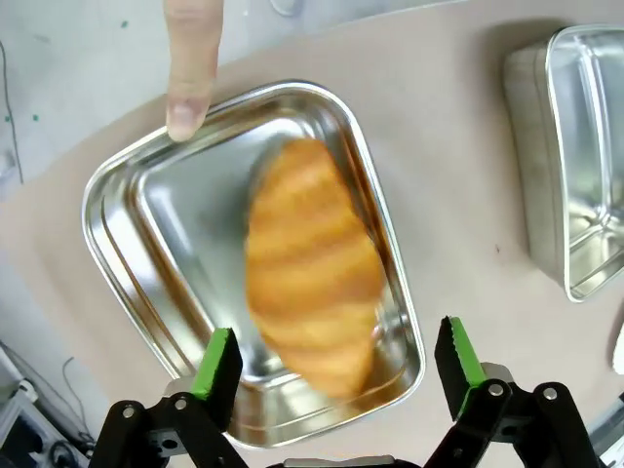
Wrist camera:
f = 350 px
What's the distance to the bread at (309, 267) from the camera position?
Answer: 15.4 cm
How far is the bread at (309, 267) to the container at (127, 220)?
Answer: 10.3 cm
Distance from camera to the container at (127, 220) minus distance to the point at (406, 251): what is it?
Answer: -4.8 cm
